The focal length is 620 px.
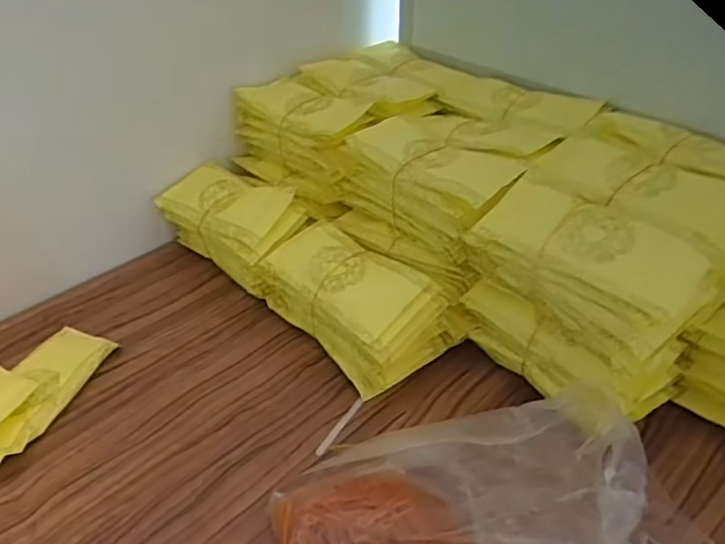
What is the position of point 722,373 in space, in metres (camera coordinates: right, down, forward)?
(0.315, 0.089, 0.551)

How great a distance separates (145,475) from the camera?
515mm

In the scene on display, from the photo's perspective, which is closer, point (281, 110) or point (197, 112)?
point (281, 110)

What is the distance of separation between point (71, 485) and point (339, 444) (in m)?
0.225

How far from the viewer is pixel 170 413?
1.868 ft

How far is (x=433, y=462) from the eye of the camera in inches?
18.60

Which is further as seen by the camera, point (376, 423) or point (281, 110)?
point (281, 110)

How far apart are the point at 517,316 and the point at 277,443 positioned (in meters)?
0.241

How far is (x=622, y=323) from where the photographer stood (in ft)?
1.510

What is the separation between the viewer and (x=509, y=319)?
1.838ft

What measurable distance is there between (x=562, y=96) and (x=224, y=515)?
0.559m

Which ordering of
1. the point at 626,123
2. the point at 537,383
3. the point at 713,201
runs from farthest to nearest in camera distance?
the point at 626,123 > the point at 537,383 > the point at 713,201

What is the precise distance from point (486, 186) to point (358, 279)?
0.477ft

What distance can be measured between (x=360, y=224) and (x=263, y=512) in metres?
0.315

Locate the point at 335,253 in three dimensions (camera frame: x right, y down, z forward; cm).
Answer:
(-2.7, -1.9, 61.5)

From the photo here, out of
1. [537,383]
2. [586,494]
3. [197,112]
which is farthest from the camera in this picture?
[197,112]

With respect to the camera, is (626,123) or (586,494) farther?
(626,123)

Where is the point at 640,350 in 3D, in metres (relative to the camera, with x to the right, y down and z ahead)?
(0.201, 0.057, 0.453)

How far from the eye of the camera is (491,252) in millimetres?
542

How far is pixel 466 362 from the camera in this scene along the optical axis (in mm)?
612

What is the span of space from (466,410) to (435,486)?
12.1cm

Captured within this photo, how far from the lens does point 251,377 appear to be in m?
0.603

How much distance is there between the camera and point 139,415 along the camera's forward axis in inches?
22.32
